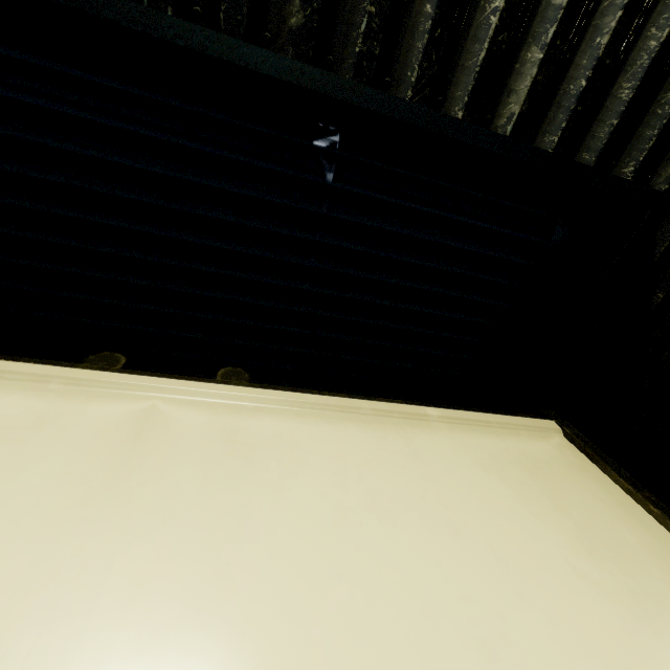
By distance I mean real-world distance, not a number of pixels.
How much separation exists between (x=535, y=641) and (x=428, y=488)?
30 centimetres

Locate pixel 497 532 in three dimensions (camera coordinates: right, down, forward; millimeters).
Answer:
(351, 426, 723)

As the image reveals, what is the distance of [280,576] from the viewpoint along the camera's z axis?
54 centimetres

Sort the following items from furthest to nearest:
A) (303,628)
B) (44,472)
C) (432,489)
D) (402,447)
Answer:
(402,447)
(432,489)
(44,472)
(303,628)

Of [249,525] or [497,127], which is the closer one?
[249,525]

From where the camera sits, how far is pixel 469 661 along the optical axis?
50 centimetres

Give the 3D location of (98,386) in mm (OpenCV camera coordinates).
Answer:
(-576, 127, 818)

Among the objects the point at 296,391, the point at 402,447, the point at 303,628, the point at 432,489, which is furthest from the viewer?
the point at 296,391

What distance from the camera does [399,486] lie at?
0.77 metres

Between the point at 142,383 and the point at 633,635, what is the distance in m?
1.12

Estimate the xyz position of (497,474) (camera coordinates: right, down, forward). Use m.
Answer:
(0.44, 0.37, 0.90)

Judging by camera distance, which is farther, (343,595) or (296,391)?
(296,391)

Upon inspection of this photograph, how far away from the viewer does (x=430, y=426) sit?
1.02 metres

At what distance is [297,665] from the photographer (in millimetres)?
445

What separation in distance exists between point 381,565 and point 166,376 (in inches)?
27.3

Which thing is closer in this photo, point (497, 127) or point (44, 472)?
point (44, 472)

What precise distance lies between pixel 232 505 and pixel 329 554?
0.20 meters

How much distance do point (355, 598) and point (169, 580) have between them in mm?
287

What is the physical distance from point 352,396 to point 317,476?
0.34 metres

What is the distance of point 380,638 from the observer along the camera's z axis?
50 cm

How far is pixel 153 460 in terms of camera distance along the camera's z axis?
26.6 inches

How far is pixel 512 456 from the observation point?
984 millimetres

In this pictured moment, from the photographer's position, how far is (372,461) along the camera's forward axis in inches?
32.5
